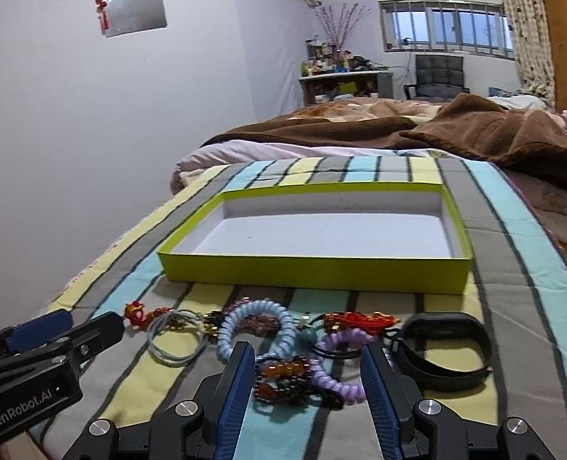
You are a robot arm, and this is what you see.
**Question:** Which one is closer to the lens, the point at (100, 320) or the point at (538, 107), in this image?
A: the point at (100, 320)
B: the point at (538, 107)
**Answer:** A

**Question:** I need to know: is the point at (150, 133) over 2 meters from the camera?
A: No
B: Yes
**Answer:** A

**Question:** Does the point at (148, 53) lie beyond 0.87 meters of the camera?
A: No
B: Yes
**Answer:** B

**Question:** How far is it from the point at (482, 375) over to the point at (150, 133)?
A: 1.151 meters
B: 1.625 meters
C: 0.816 meters
**Answer:** B

**Question:** What's the depth of the point at (73, 304) in this frame?
A: 0.132 meters
B: 0.290 meters
**Answer:** B

**Question:** Given the point at (482, 375) and the point at (135, 364), return the one closer to the camera.
A: the point at (135, 364)
B: the point at (482, 375)
**Answer:** B

